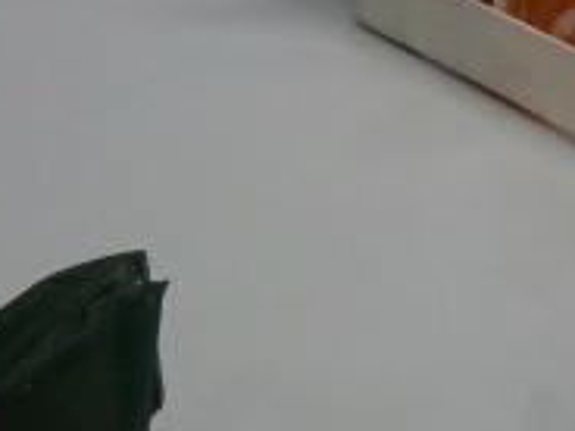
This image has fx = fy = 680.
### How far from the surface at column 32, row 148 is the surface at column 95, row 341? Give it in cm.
23.4 cm

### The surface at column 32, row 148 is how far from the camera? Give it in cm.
29.4 cm

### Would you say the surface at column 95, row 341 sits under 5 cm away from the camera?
No

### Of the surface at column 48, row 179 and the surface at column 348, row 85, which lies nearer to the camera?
The surface at column 48, row 179

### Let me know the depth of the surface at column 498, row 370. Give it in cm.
22.7 cm

